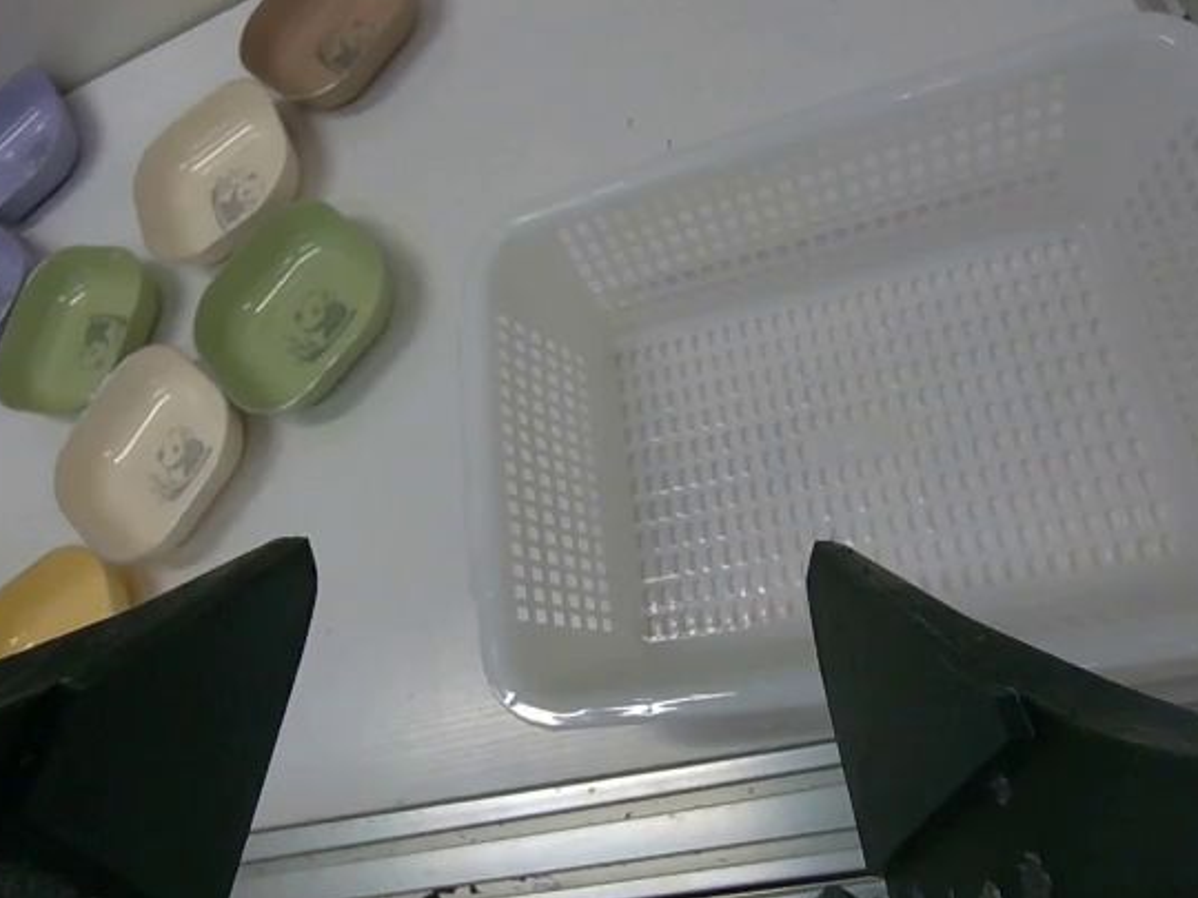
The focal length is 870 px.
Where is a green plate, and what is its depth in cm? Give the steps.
Position in the image: (296, 304)
Edges: (225, 389), (361, 228)
Apparent span = sqrt((361 - 225)**2 + (389 - 228)**2) = 211 px
True span ~ 14.8 cm
Distance = focal length * true span / apparent span = 870 * 14.8 / 211 = 61.0 cm
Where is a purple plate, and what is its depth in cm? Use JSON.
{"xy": [9, 154], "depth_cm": 83.7}
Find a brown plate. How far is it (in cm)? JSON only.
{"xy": [340, 9], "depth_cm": 71.6}
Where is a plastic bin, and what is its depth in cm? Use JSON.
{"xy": [941, 324], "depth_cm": 45.8}
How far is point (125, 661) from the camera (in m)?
0.092
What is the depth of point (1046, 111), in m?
0.390
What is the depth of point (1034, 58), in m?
0.371
